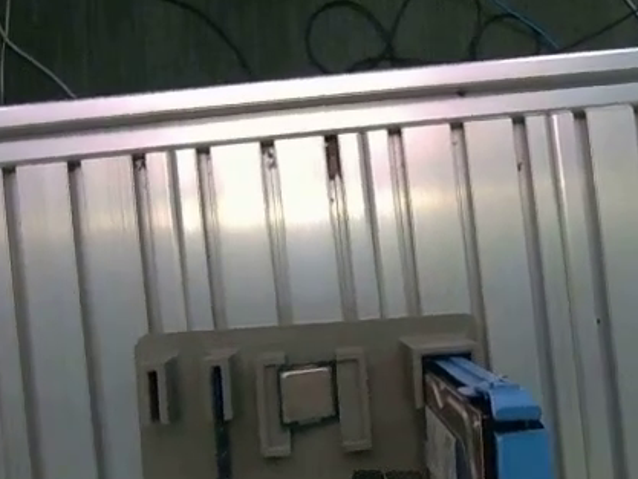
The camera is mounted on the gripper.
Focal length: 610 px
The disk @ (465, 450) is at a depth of 23.8cm.
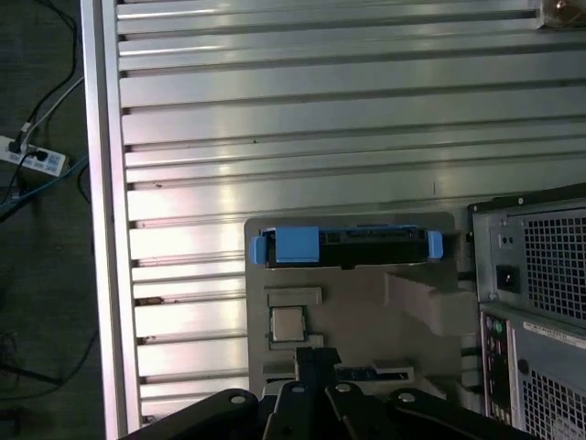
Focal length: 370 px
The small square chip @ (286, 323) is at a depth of 35.8cm.
